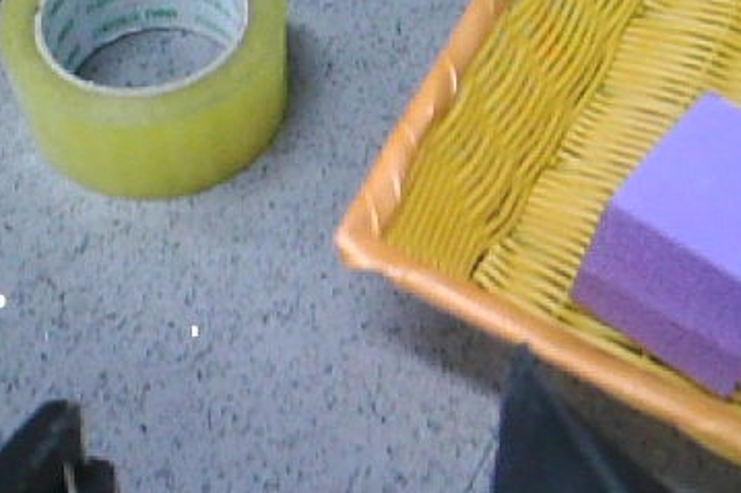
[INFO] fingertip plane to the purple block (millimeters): 176
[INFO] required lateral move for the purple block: right
